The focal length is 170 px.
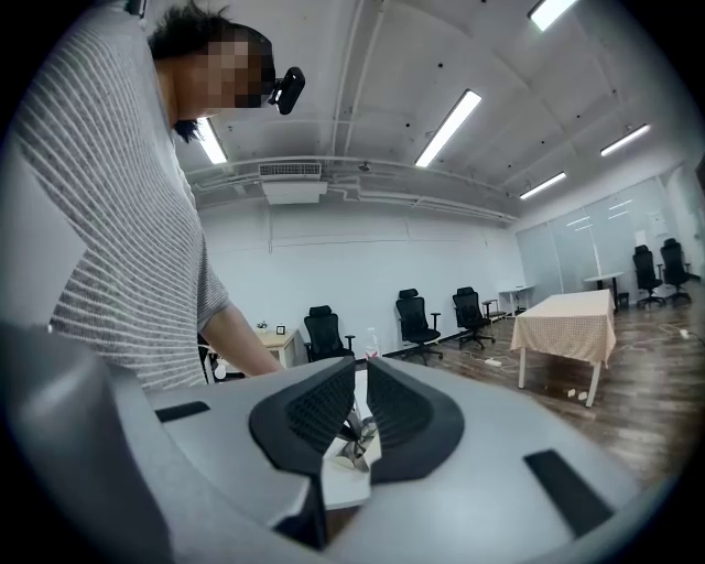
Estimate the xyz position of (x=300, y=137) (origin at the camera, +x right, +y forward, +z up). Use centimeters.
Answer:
(-81.1, 191.5, 199.8)

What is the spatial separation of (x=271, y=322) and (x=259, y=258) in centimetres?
105.2

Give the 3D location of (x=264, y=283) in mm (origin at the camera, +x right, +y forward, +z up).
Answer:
(-1464, 2462, -119)

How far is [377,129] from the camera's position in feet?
6.785

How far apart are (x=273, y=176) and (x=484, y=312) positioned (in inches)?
191.00

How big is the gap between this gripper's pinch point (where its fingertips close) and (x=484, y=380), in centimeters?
225.1

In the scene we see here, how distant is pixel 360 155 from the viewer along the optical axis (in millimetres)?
2612

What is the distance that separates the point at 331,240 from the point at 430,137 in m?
2.227

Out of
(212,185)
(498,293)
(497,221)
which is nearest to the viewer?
(212,185)

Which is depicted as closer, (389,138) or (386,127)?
(386,127)

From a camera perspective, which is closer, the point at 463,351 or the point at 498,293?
the point at 463,351

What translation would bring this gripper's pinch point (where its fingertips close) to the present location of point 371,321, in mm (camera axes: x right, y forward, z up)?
(264, 2661, -711)

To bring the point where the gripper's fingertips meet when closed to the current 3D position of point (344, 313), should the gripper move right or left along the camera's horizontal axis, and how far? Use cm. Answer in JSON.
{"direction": "left", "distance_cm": 19.7}

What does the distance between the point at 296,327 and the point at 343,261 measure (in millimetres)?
1317

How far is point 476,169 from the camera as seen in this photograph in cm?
302.2

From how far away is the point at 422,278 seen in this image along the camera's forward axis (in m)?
3.097

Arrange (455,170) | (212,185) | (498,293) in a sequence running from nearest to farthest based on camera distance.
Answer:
(212,185) → (455,170) → (498,293)

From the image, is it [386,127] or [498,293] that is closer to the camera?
[386,127]

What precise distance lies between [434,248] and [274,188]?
3.115 m

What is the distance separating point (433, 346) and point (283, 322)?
2.733m

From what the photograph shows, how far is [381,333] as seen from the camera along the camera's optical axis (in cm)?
277.8

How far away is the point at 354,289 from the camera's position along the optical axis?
2.776m

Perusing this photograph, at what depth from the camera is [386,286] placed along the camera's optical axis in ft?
9.533

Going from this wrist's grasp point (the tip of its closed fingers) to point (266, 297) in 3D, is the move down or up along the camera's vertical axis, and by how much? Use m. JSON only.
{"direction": "down", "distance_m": 0.292}

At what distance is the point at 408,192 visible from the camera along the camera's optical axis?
306.9 cm

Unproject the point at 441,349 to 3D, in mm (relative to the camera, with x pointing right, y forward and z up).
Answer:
(1517, 2666, -1323)

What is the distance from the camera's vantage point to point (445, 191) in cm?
332.7
